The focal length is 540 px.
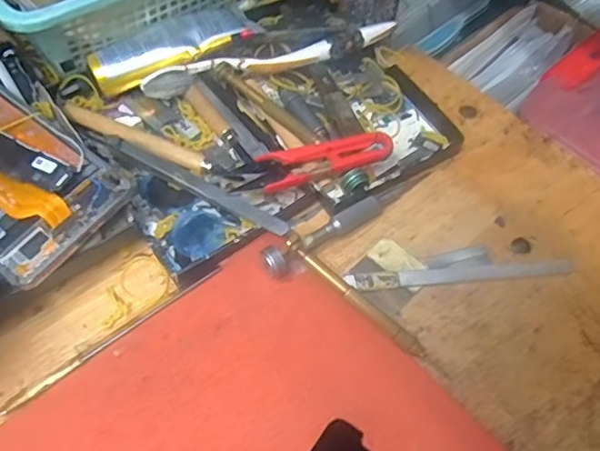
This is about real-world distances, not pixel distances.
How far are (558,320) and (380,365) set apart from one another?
10.6 cm

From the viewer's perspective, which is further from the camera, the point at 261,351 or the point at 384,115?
the point at 384,115

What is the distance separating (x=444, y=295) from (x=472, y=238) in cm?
4.3

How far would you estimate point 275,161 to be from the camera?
328 millimetres

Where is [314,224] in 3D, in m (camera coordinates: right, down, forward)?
(0.009, -0.001, 0.332)

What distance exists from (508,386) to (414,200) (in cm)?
12.2

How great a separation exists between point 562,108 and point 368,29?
6.84 inches

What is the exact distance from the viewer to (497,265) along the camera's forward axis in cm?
31.9

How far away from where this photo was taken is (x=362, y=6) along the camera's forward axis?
38.6cm

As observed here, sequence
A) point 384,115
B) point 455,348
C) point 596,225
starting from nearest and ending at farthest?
point 455,348, point 596,225, point 384,115

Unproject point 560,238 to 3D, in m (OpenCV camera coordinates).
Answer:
(0.157, 0.008, 0.328)

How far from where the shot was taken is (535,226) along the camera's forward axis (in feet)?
1.09

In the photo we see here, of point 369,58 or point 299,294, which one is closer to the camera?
point 299,294

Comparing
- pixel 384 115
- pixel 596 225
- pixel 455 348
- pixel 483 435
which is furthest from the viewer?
pixel 384 115

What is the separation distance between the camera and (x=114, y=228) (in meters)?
0.31

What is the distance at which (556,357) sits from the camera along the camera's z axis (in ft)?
0.95

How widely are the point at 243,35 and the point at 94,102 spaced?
0.11 m

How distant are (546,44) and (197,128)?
1.282ft

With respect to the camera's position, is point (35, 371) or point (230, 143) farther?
point (230, 143)

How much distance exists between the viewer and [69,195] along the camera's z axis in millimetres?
282

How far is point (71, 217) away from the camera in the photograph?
0.910 feet

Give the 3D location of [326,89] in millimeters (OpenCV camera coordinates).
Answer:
(18, -92, 369)

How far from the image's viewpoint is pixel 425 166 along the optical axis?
33.8 cm
